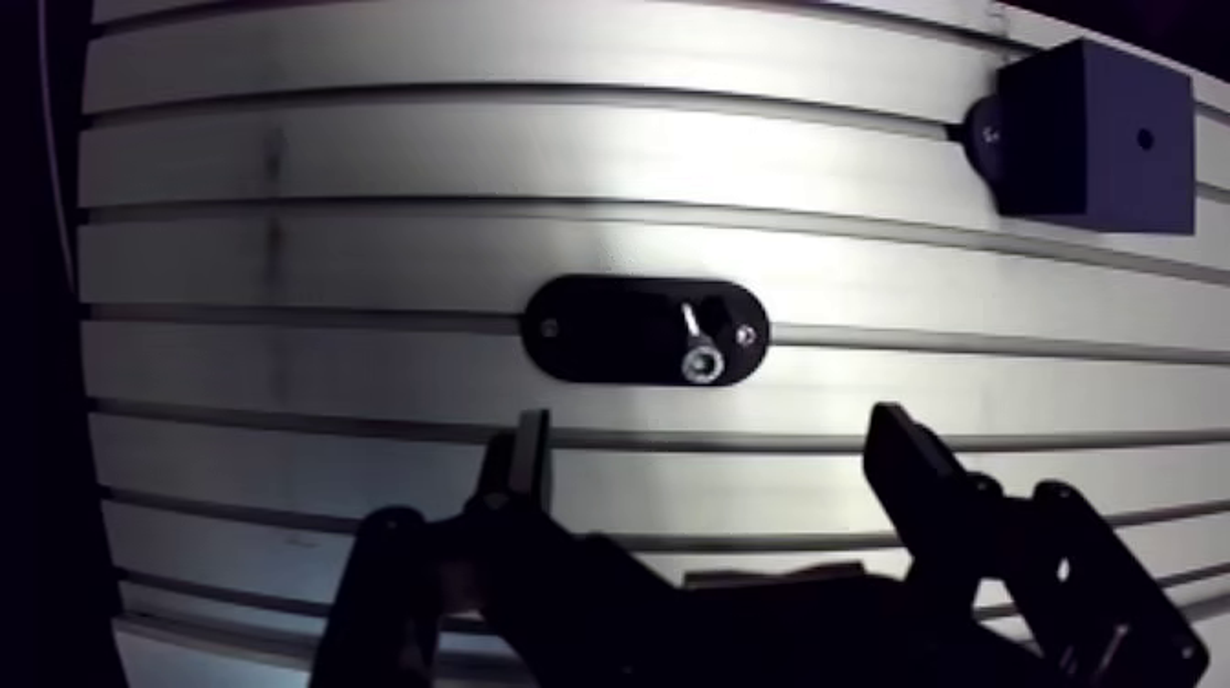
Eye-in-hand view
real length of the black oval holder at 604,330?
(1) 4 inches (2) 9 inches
1
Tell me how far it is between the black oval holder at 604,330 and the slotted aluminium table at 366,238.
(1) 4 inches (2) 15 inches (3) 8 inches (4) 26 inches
1
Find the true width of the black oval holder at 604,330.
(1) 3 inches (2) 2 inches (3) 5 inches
2
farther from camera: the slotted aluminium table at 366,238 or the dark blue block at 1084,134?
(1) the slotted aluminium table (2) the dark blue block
1
